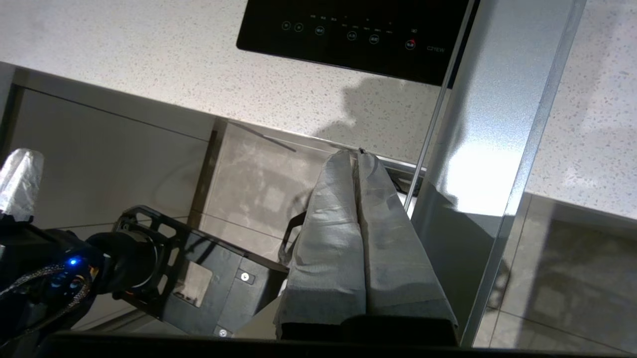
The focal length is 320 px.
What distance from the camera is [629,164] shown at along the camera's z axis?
29.1cm

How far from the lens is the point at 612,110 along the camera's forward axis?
295mm

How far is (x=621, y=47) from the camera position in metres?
0.297

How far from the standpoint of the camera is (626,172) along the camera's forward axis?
0.290 meters

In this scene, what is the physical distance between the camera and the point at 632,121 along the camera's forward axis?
0.294m

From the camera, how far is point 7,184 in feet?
1.034
